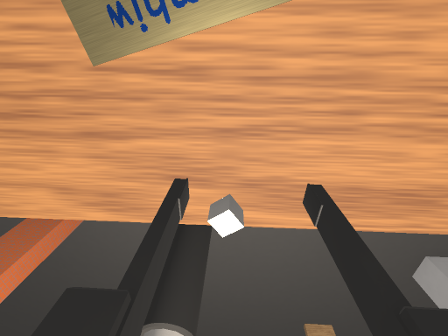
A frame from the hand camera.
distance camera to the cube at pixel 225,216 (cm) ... 18
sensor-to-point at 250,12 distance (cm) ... 13
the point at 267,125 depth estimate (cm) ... 16
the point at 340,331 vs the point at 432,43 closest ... point at 432,43
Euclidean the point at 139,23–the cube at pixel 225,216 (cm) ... 16
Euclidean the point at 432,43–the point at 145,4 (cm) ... 19
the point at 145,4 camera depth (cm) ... 13
